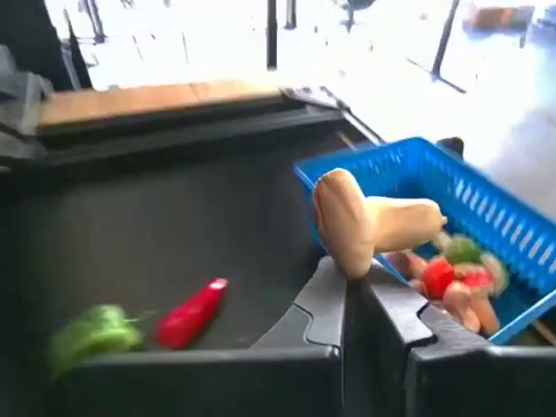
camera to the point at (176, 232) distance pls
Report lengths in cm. Its depth is about 29.2 centimeters.
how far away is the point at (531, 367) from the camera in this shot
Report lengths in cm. Estimated at 3.3 centimeters.
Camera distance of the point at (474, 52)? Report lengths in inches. Its depth is about 140.1 inches.
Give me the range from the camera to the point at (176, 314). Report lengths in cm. I'd estimate 21.8 centimeters.
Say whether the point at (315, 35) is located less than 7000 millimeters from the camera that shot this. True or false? true
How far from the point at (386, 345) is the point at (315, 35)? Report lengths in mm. Around 3798 millimeters.
